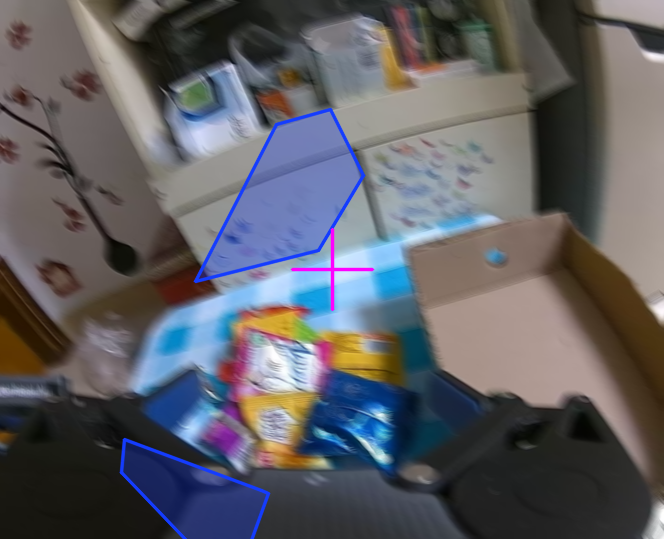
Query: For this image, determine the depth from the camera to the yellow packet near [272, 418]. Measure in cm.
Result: 27.7 cm
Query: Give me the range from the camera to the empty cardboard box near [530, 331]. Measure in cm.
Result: 29.2 cm
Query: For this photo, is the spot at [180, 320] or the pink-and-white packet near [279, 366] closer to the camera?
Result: the pink-and-white packet near [279, 366]
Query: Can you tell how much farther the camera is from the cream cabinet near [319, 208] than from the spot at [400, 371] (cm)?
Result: 15.4 cm
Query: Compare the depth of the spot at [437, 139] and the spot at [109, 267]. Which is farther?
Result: the spot at [109, 267]
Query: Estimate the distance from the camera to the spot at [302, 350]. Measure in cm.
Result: 31.6 cm
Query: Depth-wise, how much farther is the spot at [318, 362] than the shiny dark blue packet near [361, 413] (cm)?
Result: 6.9 cm
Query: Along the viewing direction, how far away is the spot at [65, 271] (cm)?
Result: 100.1 cm
